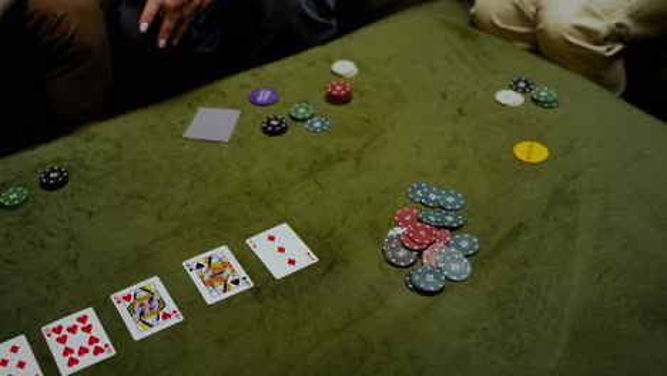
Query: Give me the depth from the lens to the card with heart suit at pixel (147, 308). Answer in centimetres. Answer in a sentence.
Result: The range from the camera to the card with heart suit at pixel (147, 308) is 99.6 cm.
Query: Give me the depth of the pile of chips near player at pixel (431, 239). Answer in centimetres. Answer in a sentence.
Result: The range from the camera to the pile of chips near player at pixel (431, 239) is 106.0 cm.
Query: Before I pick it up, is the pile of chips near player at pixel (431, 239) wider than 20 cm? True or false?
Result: false
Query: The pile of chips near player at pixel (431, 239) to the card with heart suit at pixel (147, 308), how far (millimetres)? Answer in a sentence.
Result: A straight line from the pile of chips near player at pixel (431, 239) to the card with heart suit at pixel (147, 308) would be 352 mm long.
